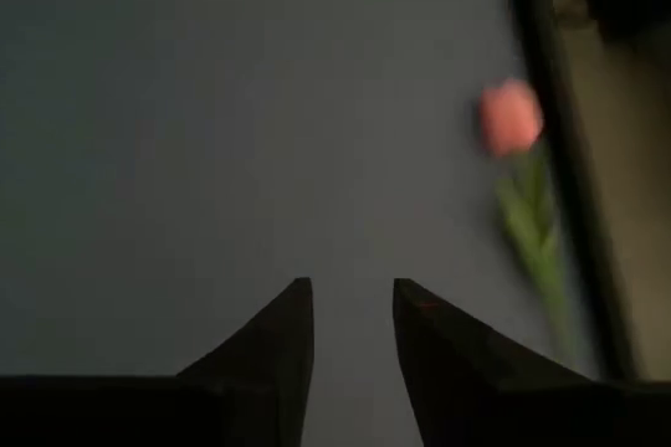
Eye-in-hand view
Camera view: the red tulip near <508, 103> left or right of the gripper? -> right
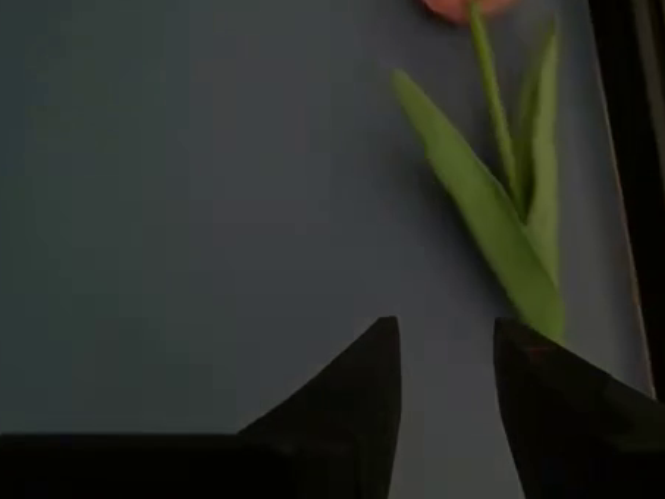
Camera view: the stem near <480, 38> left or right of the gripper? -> right
